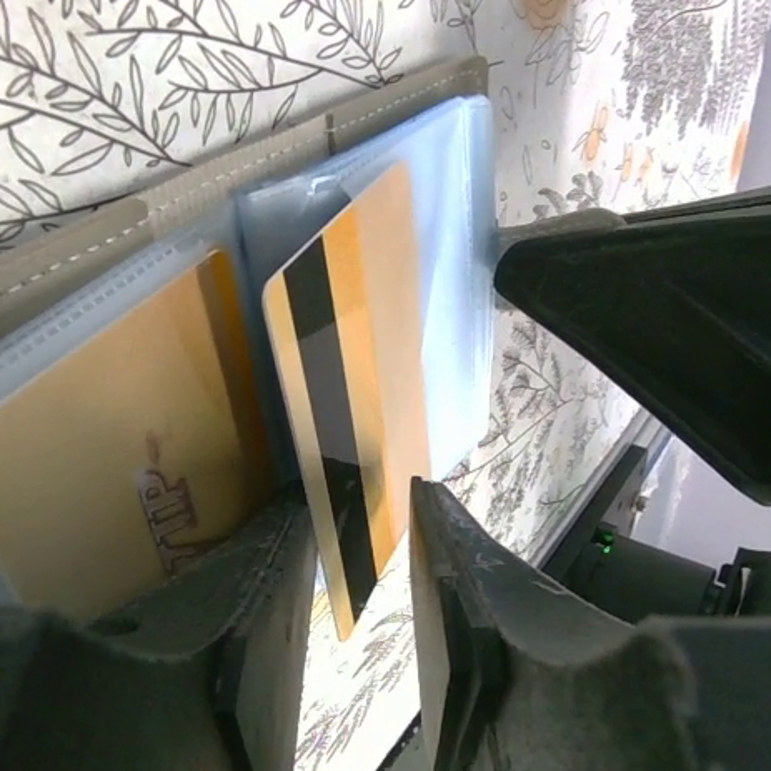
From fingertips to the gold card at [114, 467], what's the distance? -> 6.2 cm.
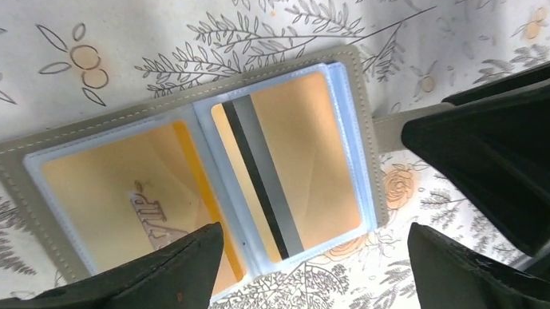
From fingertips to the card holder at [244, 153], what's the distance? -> 5.0 cm.
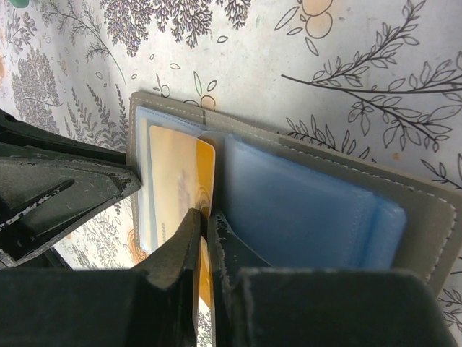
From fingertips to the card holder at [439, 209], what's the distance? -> 9.2 cm.
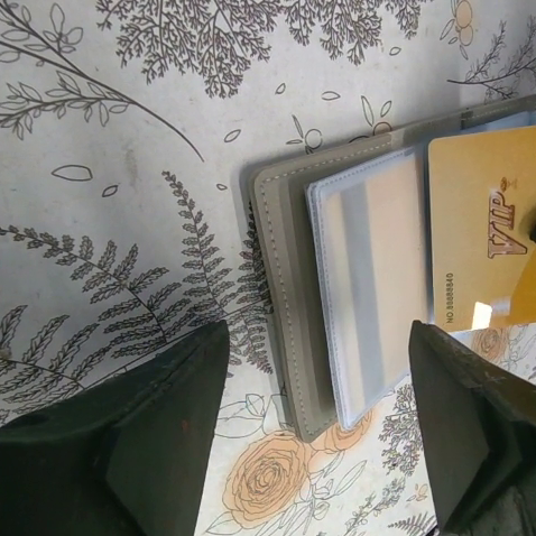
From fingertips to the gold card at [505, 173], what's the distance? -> 9.0 cm.
